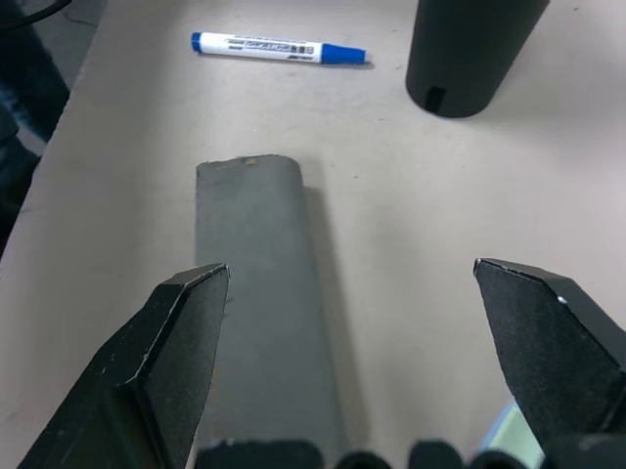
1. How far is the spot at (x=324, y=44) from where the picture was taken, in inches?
8.6 inches
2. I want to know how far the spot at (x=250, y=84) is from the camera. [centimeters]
21.3 centimeters
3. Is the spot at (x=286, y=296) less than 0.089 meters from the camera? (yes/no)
no
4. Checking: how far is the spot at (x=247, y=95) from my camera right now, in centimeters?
21.0 centimeters
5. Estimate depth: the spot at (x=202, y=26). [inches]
9.3 inches
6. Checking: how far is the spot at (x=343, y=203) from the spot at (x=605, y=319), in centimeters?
12.3 centimeters
